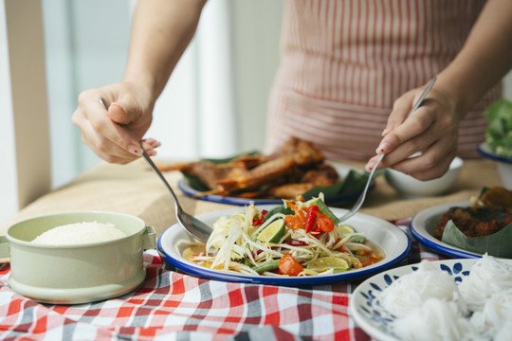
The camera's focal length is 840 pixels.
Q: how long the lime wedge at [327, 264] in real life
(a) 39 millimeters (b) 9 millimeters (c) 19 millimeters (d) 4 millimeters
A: (a) 39 millimeters
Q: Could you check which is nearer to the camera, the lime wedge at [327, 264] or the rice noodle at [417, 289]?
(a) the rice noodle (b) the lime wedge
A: (a) the rice noodle
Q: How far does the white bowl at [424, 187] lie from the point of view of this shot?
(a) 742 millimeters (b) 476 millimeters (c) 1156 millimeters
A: (c) 1156 millimeters
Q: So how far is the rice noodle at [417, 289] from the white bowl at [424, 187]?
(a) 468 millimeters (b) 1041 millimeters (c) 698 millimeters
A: (a) 468 millimeters
